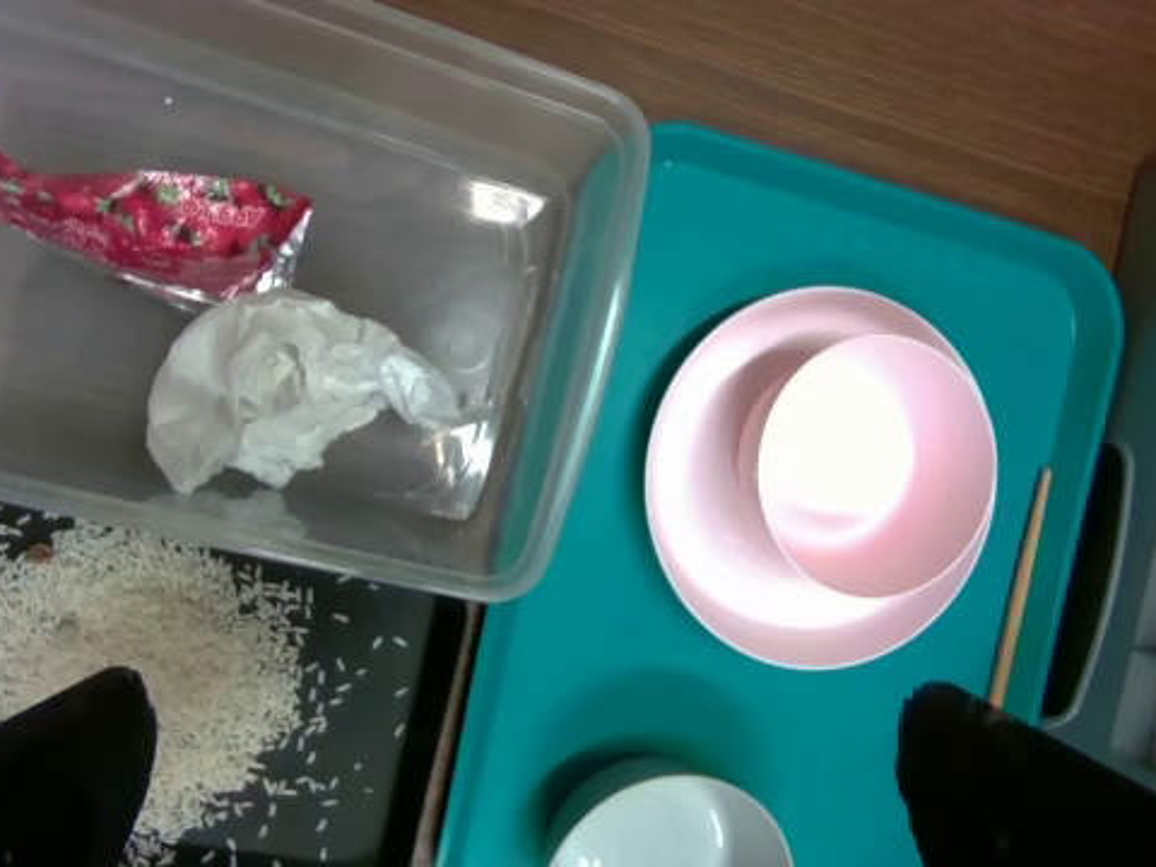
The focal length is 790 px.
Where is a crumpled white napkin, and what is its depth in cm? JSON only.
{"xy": [299, 398], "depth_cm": 32.1}
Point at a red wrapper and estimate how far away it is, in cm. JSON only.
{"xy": [131, 213], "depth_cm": 31.3}
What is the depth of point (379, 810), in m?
0.367
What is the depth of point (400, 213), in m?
0.361
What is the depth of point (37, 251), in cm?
33.5
